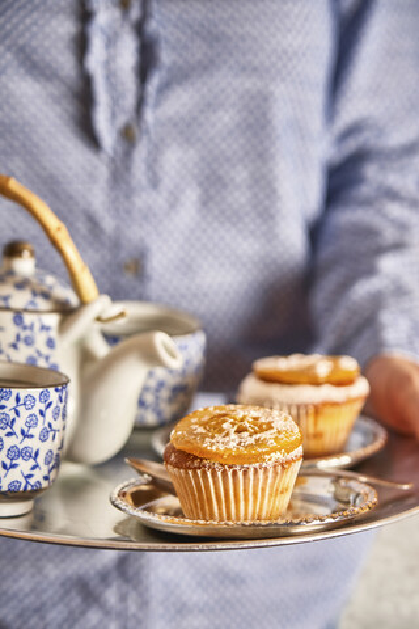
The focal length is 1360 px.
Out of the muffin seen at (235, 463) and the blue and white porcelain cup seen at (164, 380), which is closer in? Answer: muffin
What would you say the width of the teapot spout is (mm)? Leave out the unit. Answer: 36
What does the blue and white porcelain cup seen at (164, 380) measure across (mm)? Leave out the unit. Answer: 75
